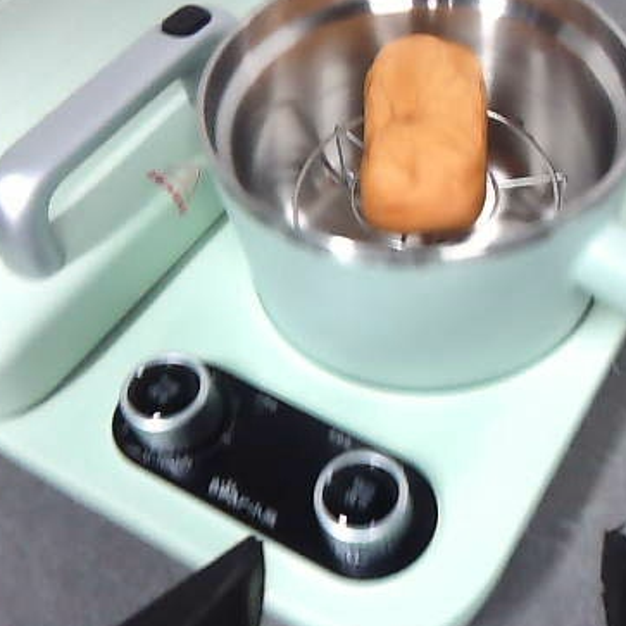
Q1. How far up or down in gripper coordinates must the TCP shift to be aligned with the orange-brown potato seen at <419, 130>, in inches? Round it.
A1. 2 in up.

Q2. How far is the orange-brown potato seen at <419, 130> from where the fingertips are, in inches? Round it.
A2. 7 in.

